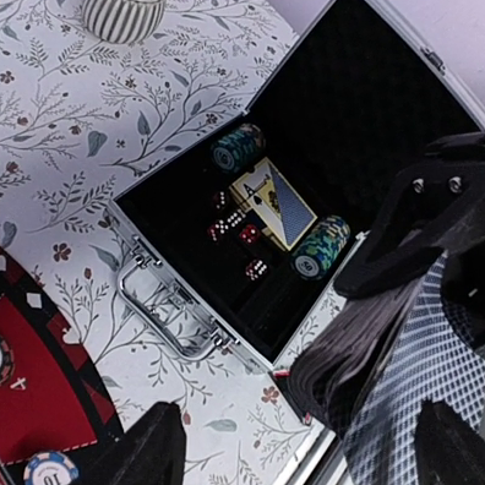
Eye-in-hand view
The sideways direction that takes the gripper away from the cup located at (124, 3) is right.
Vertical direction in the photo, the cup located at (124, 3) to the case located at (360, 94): down.
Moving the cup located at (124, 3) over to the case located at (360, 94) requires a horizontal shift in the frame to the right.
